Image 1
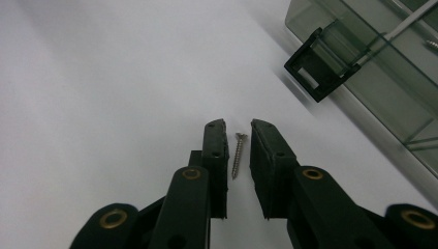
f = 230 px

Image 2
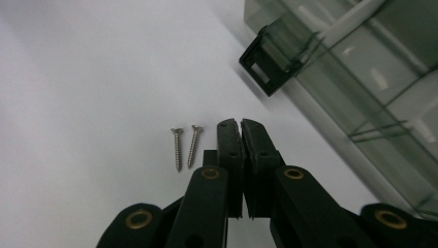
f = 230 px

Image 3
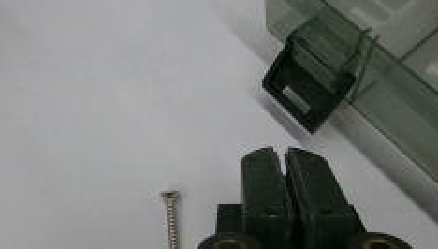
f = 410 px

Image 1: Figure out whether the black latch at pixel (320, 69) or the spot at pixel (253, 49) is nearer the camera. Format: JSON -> {"estimate": "black latch at pixel (320, 69)"}
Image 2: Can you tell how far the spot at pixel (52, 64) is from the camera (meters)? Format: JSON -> {"estimate_m": 0.144}
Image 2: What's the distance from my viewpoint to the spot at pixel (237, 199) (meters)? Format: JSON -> {"estimate_m": 0.075}
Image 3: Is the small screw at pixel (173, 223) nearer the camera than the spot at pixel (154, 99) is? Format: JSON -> {"estimate": true}
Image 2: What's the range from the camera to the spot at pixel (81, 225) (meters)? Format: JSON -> {"estimate_m": 0.123}
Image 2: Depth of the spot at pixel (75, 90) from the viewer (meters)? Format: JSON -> {"estimate_m": 0.140}
